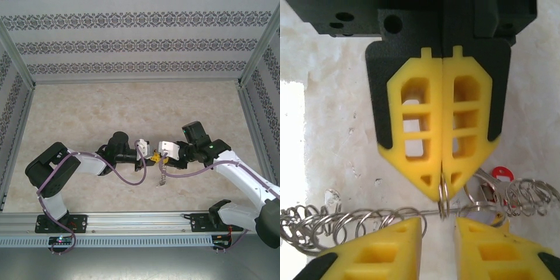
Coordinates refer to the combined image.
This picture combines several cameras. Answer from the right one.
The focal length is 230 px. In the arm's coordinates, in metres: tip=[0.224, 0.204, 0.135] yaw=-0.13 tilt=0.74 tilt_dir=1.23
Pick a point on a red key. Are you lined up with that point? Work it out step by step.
Red key: at (503, 173)
Going straight down, the gripper lands at: (412, 216)
Offset right in the picture ~ 0.090 m
Offset up in the picture ~ 0.041 m
Picture right, in the arm's axes = (cos(yaw), sin(yaw)) = (cos(-0.13), sin(-0.13)) = (0.992, -0.130)
Picture up, in the arm's axes = (-sin(yaw), cos(yaw)) = (0.130, 0.992)
Move = offset right * picture right + offset up * picture up = 0.090 * (0.992, -0.130) + 0.041 * (0.130, 0.992) = (0.095, 0.029) m
Target = tip + move = (0.224, 0.204) + (0.095, 0.029) = (0.319, 0.233) m
Length of the move = sqrt(0.095**2 + 0.029**2) = 0.099 m
Lined up (within 0.02 m)? 0.099 >= 0.02, so no
